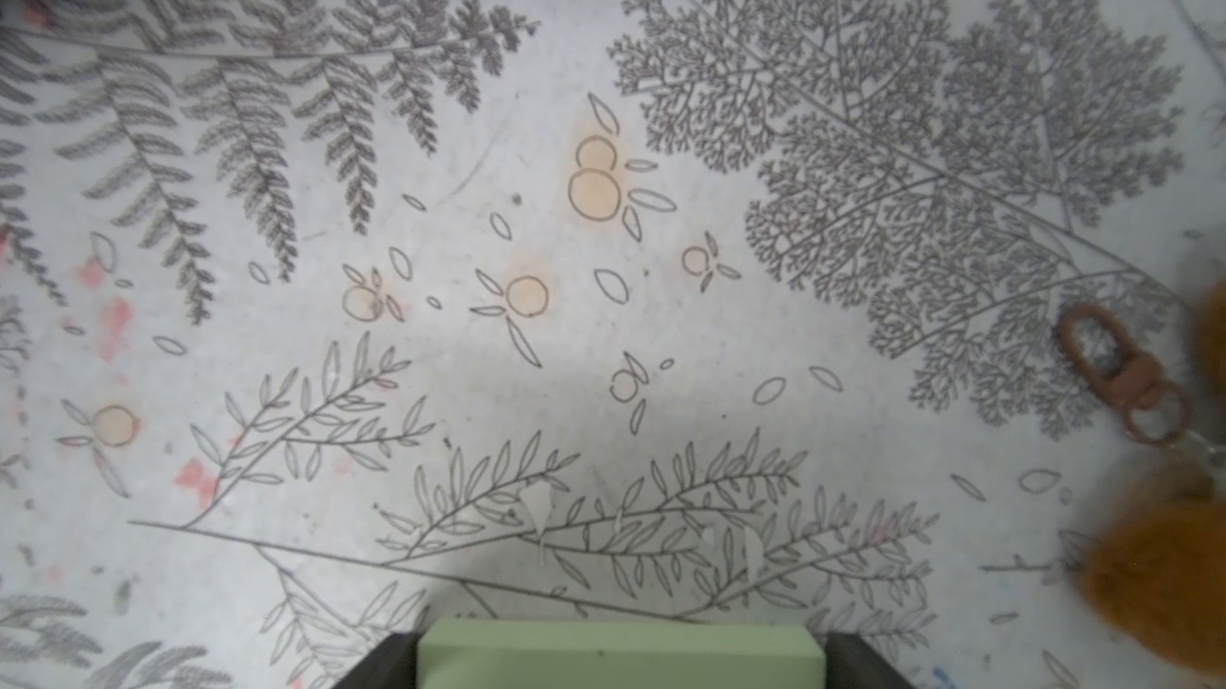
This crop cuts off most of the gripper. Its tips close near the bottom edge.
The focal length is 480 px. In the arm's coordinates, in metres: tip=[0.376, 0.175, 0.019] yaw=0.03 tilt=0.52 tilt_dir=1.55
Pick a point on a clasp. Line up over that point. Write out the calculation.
Clasp: pixel (1119, 382)
Going straight down, the gripper lands at: (624, 660)
Offset right in the picture: about 0.101 m
Offset up in the picture: about 0.052 m
Picture right, in the arm's axes = (cos(yaw), sin(yaw)) = (cos(0.03), sin(0.03)) = (1.000, 0.030)
Picture up, in the arm's axes = (-sin(yaw), cos(yaw)) = (-0.030, 1.000)
Move = offset right * picture right + offset up * picture up = 0.101 * (1.000, 0.030) + 0.052 * (-0.030, 1.000) = (0.099, 0.055) m
Target = tip + move = (0.376, 0.175) + (0.099, 0.055) = (0.475, 0.230) m
Length of the move = sqrt(0.099^2 + 0.055^2) = 0.113 m
Lined up before the move (within 0.02 m)? 0.113 >= 0.02, so no
